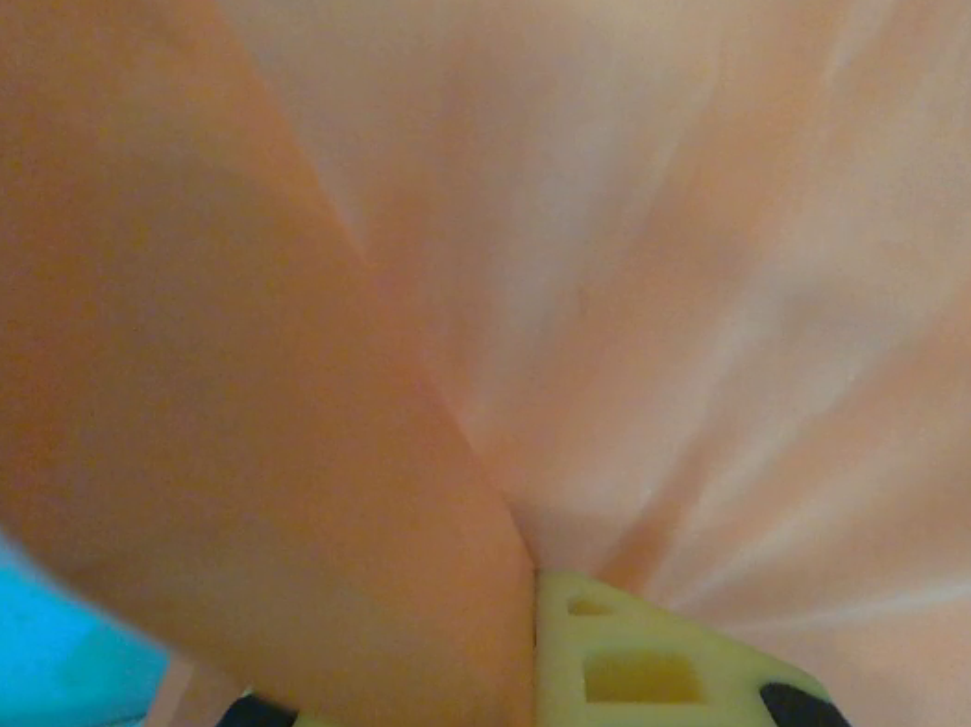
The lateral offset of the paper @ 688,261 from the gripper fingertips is 0.019 meters right.
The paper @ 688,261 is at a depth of 0.092 meters.
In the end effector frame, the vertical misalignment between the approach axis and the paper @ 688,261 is 0.040 meters up.
